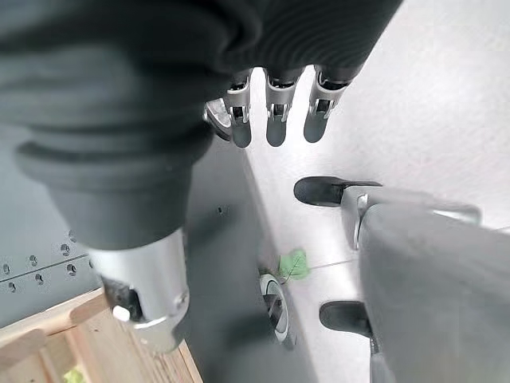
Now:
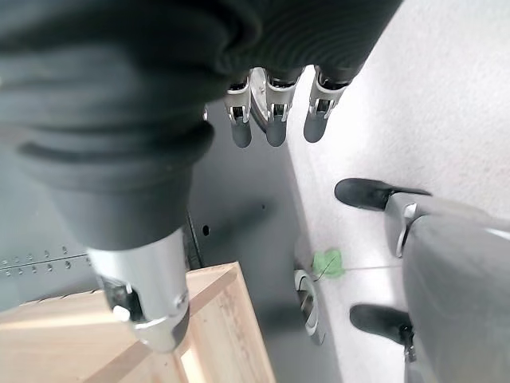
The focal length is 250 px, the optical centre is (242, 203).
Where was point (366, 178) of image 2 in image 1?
[322, 175]
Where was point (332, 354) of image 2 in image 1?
[306, 358]
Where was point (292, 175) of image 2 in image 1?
[252, 179]
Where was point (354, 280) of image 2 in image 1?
[320, 278]
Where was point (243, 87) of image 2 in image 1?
on the gripper
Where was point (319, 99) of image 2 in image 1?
on the gripper
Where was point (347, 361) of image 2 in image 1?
[322, 363]
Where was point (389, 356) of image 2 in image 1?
[359, 351]
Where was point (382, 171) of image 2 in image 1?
[337, 167]
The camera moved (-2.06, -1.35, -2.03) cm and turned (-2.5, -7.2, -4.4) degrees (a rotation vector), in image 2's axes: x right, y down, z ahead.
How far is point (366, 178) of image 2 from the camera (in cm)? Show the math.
In image 1: (322, 175)
Lens distortion: small
With the camera's turn undone = (322, 175) rotated by (2.5, 7.2, 4.4) degrees = (361, 170)
Shift in y = 170 − 178 = -8 px, too small to triangulate
Estimated depth ≈ 57.1 cm
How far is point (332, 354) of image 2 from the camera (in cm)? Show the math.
In image 1: (306, 358)
Lens distortion: small
With the camera's turn undone = (306, 358) rotated by (2.5, 7.2, 4.4) degrees = (326, 354)
Shift in x = 326 − 332 = -6 px, too small to triangulate
Estimated depth ≈ 65.3 cm
